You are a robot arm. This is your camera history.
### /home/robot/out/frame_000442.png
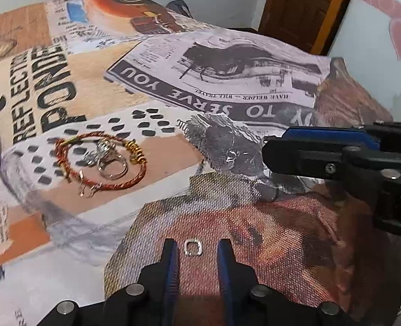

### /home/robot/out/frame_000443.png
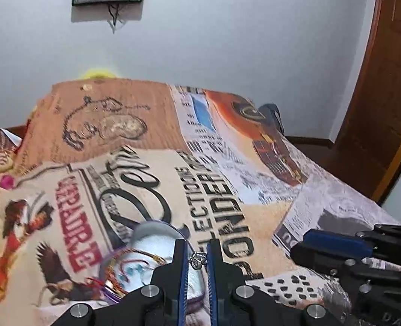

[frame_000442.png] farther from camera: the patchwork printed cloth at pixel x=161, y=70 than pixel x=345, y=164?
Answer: yes
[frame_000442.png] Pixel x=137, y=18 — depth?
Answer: The depth is 50.1 centimeters.
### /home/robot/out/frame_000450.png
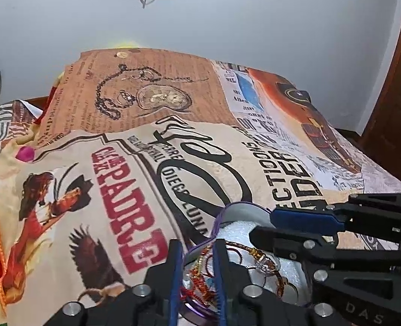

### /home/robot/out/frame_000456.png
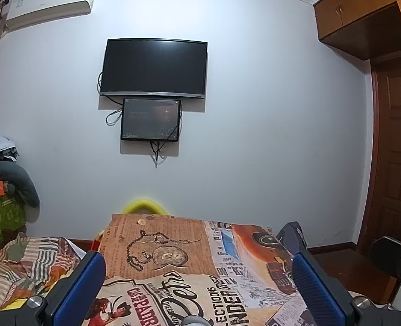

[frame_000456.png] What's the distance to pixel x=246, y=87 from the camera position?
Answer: Pixel x=246, y=87 sits about 168.3 centimeters away.
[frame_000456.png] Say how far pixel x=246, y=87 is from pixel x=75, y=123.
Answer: Best guess: 129.7 centimeters.
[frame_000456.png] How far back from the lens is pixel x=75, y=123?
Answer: 149.6 centimeters, roughly.
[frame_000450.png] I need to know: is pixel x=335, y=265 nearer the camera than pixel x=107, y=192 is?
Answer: yes
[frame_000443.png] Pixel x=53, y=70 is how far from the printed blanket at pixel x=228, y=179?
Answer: roughly 133.5 centimeters
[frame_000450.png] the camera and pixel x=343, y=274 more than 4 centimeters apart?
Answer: yes
